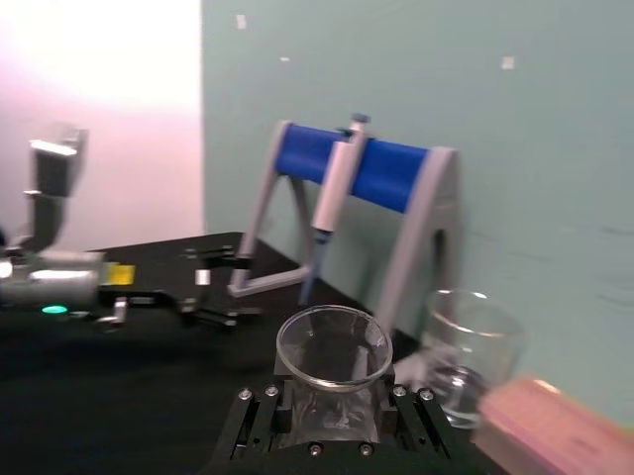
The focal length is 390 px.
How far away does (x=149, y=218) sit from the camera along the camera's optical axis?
3.466ft

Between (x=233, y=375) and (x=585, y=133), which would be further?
(x=233, y=375)

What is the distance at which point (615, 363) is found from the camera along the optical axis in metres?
0.357

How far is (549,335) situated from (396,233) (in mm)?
226

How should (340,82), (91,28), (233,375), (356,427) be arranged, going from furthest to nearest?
(91,28) > (340,82) > (233,375) > (356,427)

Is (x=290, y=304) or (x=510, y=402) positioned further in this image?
(x=290, y=304)

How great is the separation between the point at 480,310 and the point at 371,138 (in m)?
0.227

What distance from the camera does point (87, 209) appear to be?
970mm

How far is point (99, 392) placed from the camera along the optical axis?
1.306 ft

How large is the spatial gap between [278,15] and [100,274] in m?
0.578

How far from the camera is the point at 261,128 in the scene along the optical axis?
2.655 feet

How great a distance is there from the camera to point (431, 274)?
51.2cm

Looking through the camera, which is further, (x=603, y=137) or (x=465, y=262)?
(x=465, y=262)

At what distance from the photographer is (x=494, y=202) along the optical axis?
1.410 feet

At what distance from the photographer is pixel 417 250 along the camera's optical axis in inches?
15.10

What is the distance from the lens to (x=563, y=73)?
0.359 metres

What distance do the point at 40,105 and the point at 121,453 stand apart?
0.827m

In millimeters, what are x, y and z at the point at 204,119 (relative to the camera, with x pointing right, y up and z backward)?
(-294, 318, -1041)

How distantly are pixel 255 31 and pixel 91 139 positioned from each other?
1.546 feet

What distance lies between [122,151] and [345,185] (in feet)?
2.453

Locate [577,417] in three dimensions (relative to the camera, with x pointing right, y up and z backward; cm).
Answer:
(24.0, -16.4, -35.3)

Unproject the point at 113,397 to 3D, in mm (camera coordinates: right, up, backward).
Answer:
(-205, -163, -394)

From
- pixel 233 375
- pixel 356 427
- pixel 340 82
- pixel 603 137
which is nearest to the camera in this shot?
pixel 356 427
